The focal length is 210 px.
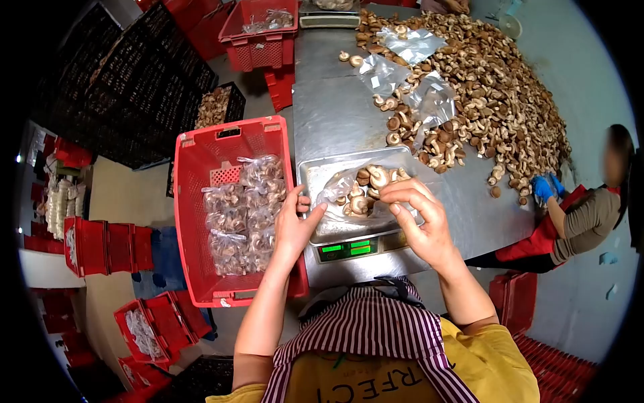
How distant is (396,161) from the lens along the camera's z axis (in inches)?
20.47

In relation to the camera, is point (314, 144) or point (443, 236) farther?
point (314, 144)

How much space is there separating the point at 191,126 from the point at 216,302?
153.5 centimetres

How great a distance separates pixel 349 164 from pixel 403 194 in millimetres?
347

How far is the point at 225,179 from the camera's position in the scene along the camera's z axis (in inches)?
35.77

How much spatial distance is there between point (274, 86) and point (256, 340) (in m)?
1.552

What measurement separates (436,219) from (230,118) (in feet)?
5.675

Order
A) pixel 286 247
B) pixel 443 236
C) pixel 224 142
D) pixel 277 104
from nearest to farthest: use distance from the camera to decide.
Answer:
pixel 443 236
pixel 286 247
pixel 224 142
pixel 277 104

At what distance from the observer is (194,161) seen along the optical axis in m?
0.677

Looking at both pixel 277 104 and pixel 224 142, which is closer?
pixel 224 142

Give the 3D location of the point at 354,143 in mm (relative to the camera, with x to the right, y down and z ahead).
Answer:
(87, -206, 713)

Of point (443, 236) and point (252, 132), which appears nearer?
point (443, 236)

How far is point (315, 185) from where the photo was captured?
578 millimetres

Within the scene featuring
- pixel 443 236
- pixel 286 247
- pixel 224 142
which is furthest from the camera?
pixel 224 142

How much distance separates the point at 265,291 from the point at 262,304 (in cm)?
2.8

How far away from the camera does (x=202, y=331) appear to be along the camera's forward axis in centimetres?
107.1

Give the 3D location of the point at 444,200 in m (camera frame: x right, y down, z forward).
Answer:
(0.414, -0.003, 0.668)

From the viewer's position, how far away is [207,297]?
23.12 inches

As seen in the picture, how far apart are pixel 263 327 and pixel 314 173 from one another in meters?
0.424

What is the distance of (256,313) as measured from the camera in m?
0.326

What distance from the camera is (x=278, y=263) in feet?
1.135

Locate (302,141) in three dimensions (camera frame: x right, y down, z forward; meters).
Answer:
(-0.101, -0.219, 0.726)

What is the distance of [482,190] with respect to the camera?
662 mm
